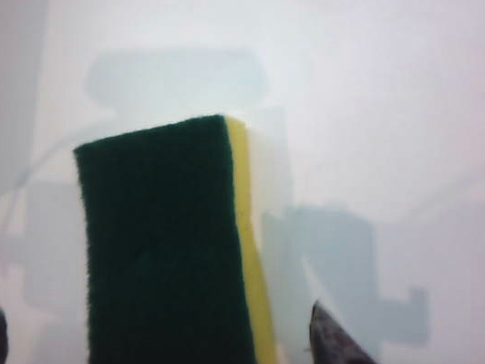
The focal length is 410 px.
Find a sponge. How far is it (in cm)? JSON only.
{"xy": [178, 300], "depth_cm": 15.7}
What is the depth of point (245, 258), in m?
0.171
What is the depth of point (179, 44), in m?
0.201
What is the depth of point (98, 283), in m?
0.173
